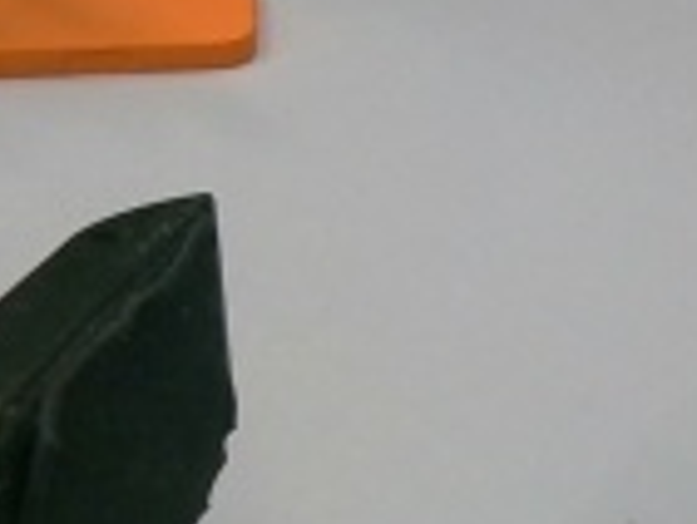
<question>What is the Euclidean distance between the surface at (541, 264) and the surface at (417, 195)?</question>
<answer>About 0.050 metres.</answer>
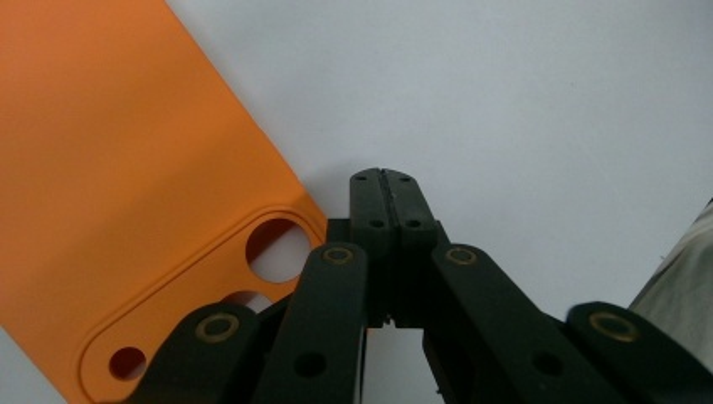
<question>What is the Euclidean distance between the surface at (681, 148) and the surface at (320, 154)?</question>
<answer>About 0.161 metres.</answer>
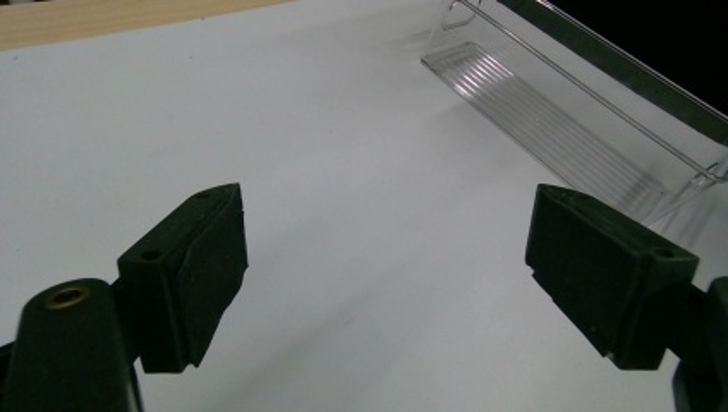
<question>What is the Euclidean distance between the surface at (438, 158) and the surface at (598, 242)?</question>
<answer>About 0.228 metres.</answer>
